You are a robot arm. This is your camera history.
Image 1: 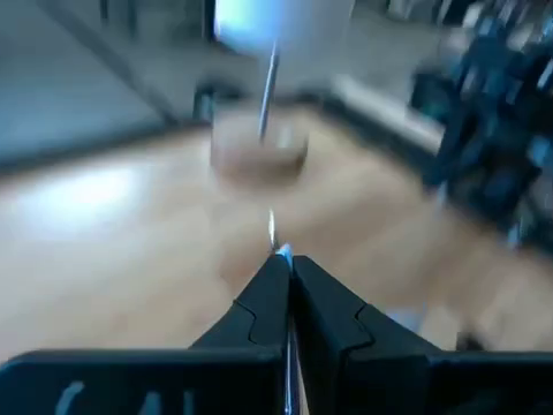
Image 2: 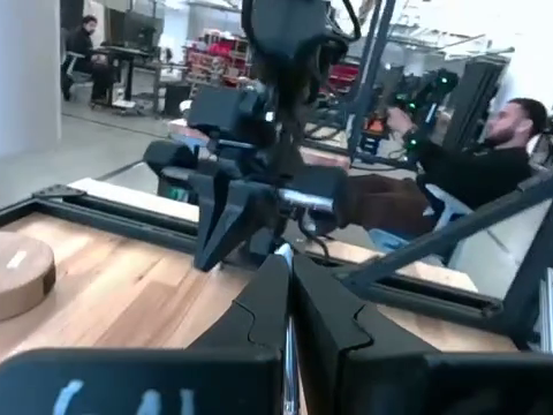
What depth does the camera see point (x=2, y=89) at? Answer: 28.6 centimeters
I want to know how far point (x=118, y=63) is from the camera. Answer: 450.6 centimeters
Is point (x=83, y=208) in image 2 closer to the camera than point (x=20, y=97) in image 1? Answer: yes
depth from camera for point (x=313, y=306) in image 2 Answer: 7.7 centimeters
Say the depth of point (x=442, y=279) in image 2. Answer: 63.0 centimeters
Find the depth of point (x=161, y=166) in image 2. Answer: 34.0 centimeters
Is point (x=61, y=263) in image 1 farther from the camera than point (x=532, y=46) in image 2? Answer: no
